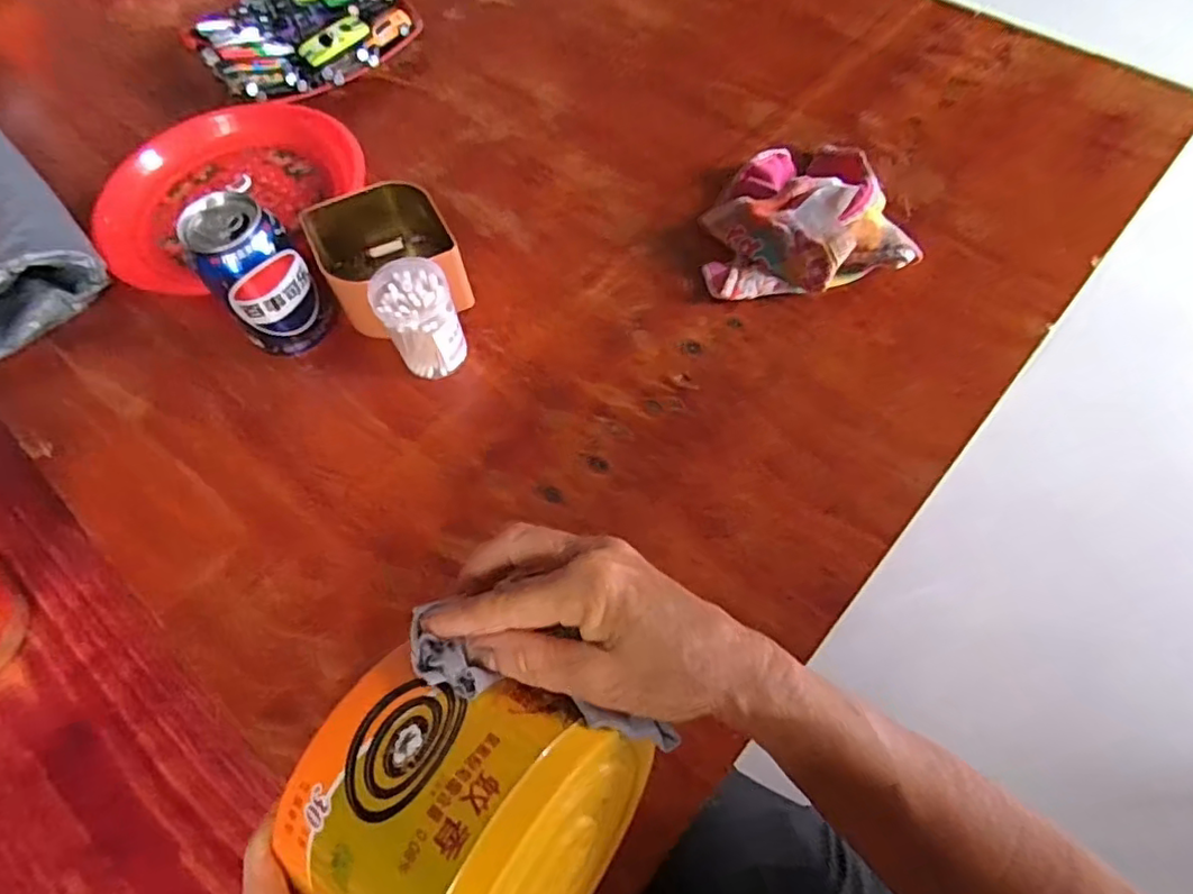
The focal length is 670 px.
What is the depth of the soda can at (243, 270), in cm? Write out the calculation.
Edge pixels: (198, 198), (315, 345)
Physical size ≈ 13.5 cm
Size in pixels = √((315 - 198)² + (345 - 198)²) = 188 px
Depth = focal length × physical size / size in pixels = 670 × 13.5 / 188 = 48.1 cm
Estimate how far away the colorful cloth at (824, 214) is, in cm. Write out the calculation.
Edge pixels: (703, 228), (902, 229)
Physical size ≈ 15.7 cm
Size in pixels = √((902 - 703)² + (229 - 228)²) = 199 px
Depth = focal length × physical size / size in pixels = 670 × 15.7 / 199 = 52.9 cm
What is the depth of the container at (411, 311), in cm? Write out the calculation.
Edge pixels: (396, 260), (440, 378)
Physical size ≈ 9.1 cm
Size in pixels = √((440 - 396)² + (378 - 260)²) = 126 px
Depth = focal length × physical size / size in pixels = 670 × 9.1 / 126 = 48.4 cm
